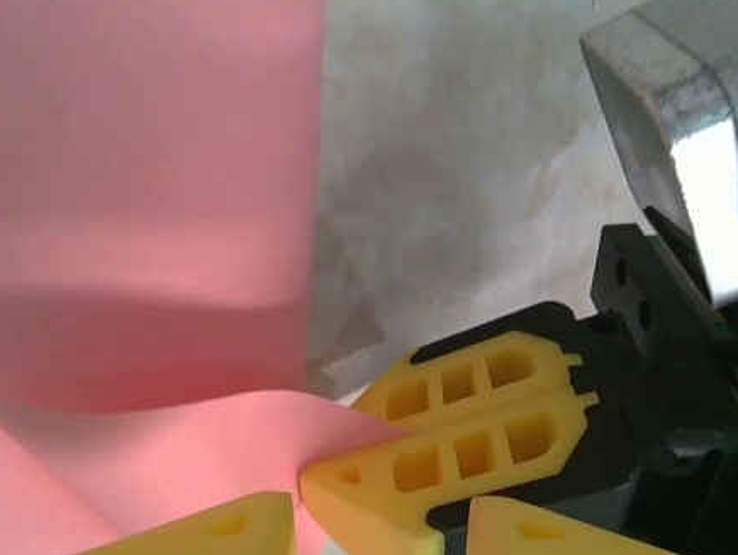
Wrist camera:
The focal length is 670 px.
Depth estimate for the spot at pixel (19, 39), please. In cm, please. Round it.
11 cm
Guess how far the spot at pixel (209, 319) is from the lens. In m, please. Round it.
0.15 m
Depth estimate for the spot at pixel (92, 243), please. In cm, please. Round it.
13 cm
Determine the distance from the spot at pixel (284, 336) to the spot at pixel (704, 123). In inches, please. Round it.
4 in
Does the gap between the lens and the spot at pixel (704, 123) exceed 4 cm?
Yes
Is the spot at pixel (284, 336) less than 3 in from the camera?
No
